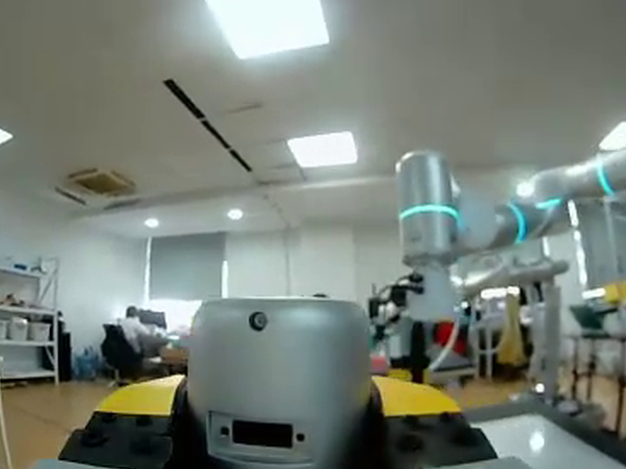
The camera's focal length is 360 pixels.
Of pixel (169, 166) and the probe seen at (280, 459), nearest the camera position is the probe seen at (280, 459).
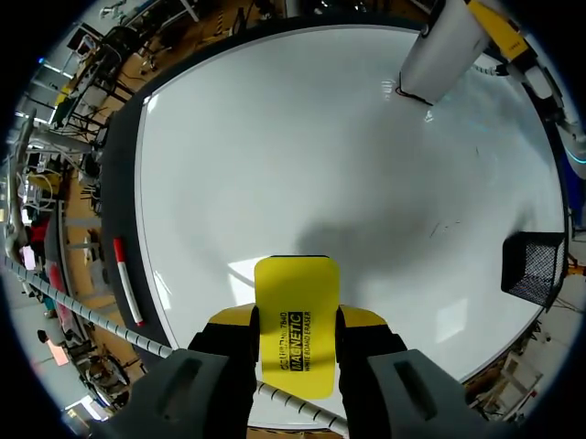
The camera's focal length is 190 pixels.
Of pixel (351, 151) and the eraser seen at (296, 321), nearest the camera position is the eraser seen at (296, 321).
